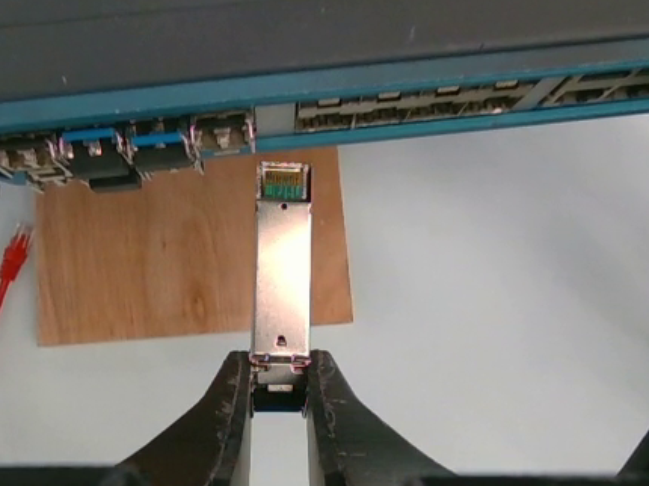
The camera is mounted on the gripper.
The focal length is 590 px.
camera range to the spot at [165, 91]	0.12 metres.
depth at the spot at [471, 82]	0.13 metres.
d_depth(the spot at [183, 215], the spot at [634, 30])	0.28 metres.
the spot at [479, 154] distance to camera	0.46 metres.
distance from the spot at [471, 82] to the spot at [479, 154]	0.34 metres.
